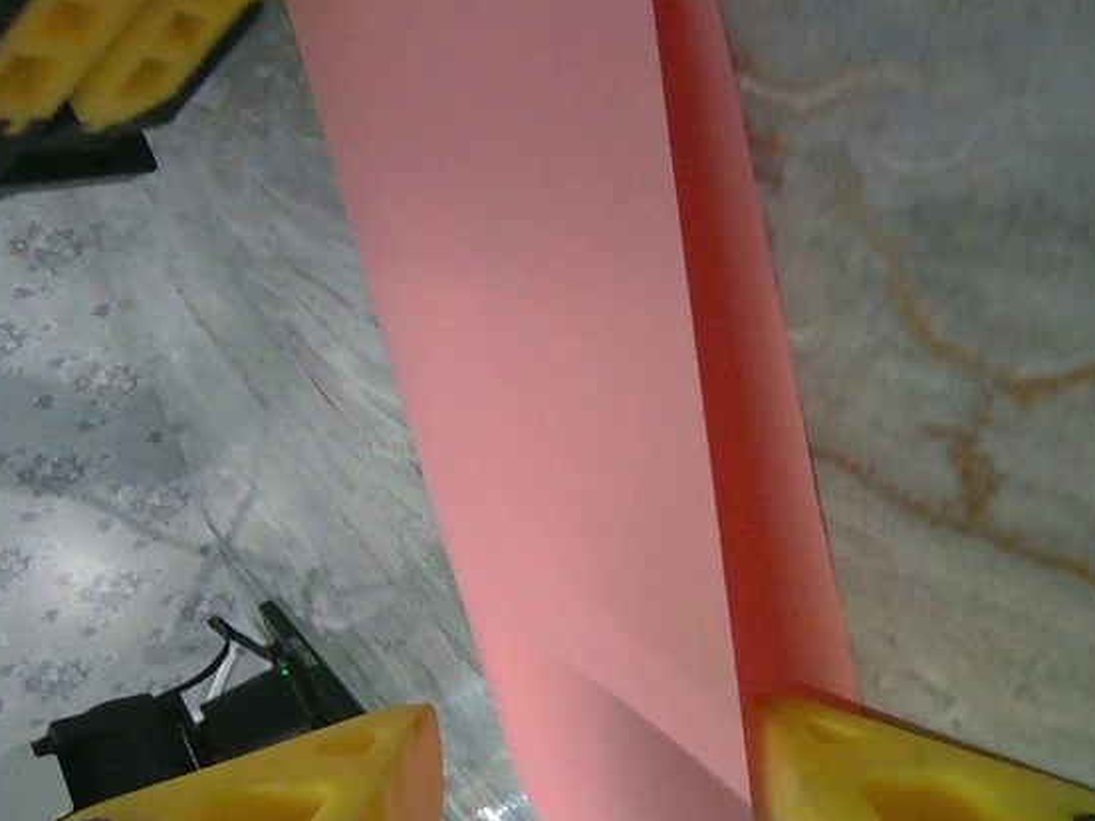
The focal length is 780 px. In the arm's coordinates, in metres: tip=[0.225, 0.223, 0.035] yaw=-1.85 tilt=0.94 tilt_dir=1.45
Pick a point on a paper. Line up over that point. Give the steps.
Paper: at (617, 530)
Where the gripper would land: (697, 667)
Gap right in the image: about -0.017 m
Gap up in the image: about 0.012 m
Image right, in the arm's axes = (cos(yaw), sin(yaw)) = (cos(-1.85), sin(-1.85)) = (-0.276, -0.961)
Image up, in the arm's axes = (-sin(yaw), cos(yaw)) = (0.961, -0.276)
Move = gap right * image right + gap up * image up = -0.017 * (-0.276, -0.961) + 0.012 * (0.961, -0.276) = (0.016, 0.013) m
Target = tip + move = (0.225, 0.223) + (0.016, 0.013) = (0.241, 0.236) m
Distance to move = sqrt(0.016^2 + 0.013^2) = 0.021 m
Lined up before the move (within 0.02 m)? 0.021 >= 0.02, so no
